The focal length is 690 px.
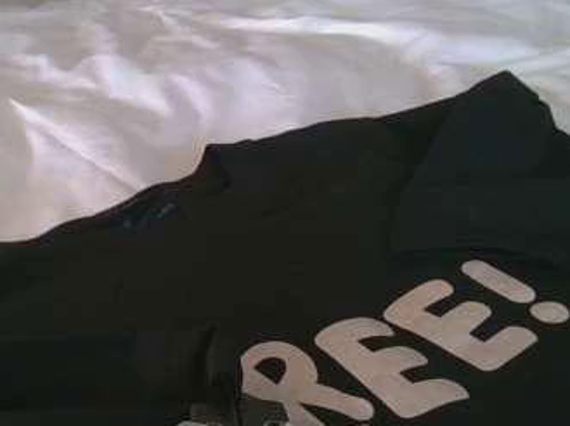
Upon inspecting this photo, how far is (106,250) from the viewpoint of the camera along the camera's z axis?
33.6 centimetres

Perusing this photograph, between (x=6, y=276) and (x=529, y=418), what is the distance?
0.236 m

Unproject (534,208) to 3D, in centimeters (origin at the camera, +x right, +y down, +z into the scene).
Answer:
(11.2, -0.1, 32.9)

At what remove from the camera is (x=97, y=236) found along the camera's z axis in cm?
34.8

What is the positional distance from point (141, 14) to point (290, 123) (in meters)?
0.682

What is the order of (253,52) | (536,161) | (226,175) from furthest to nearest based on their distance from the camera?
(253,52) > (226,175) > (536,161)

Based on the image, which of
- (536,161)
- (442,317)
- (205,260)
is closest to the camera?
(442,317)

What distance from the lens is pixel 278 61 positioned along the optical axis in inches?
25.12

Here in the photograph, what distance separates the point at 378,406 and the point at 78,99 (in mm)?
476

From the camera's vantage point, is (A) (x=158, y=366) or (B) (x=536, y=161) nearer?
(A) (x=158, y=366)

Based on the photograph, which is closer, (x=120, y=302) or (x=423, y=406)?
(x=423, y=406)

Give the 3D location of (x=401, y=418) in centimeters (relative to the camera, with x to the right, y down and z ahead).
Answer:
(3.8, 6.9, 23.1)

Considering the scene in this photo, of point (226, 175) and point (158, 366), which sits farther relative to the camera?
point (226, 175)

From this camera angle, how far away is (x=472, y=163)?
37.7 cm

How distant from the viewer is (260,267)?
0.311 m

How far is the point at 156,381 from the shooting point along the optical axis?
23.9 cm

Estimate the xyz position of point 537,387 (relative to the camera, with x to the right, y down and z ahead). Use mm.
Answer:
(86, 60, 242)

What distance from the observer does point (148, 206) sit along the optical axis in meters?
0.371

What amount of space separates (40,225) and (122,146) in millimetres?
116

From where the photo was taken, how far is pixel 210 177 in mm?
418

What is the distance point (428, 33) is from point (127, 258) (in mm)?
470

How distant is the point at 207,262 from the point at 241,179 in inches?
4.20

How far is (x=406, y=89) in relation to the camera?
22.85 inches
